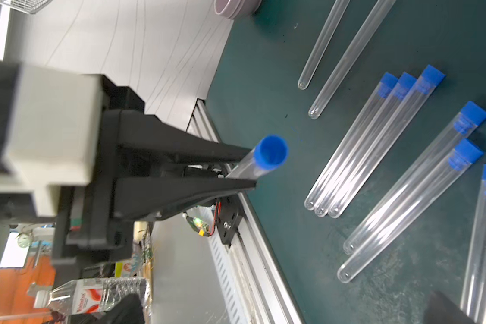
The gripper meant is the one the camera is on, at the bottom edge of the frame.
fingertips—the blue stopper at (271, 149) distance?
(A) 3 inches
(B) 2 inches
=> A
